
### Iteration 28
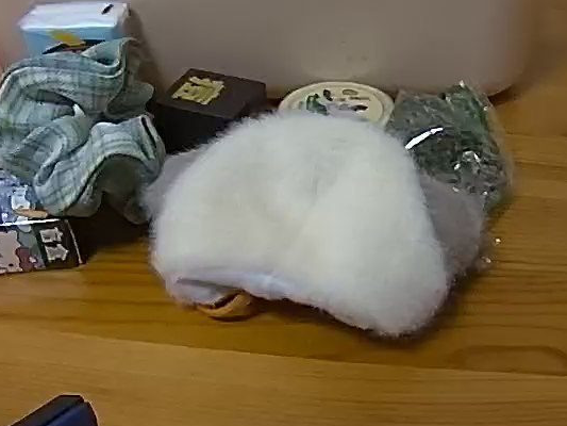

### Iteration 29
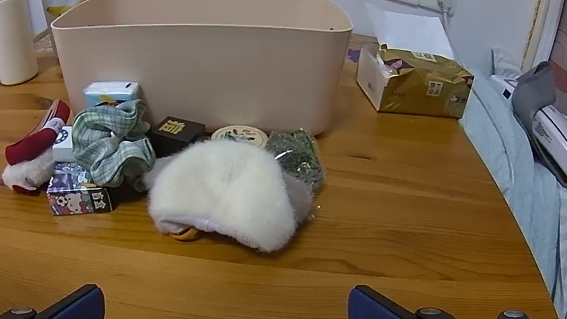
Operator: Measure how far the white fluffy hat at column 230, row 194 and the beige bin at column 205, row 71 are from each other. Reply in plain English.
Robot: distance from the white fluffy hat at column 230, row 194 to the beige bin at column 205, row 71 is roughly 0.130 m
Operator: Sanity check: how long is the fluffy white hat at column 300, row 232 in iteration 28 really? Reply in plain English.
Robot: The physical length of the fluffy white hat at column 300, row 232 in iteration 28 comes to roughly 0.125 m.
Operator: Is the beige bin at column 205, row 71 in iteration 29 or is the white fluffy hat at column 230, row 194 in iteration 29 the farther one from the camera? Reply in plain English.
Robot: Between the beige bin at column 205, row 71 in iteration 29 and the white fluffy hat at column 230, row 194 in iteration 29, the object deeper in the scene is the beige bin.
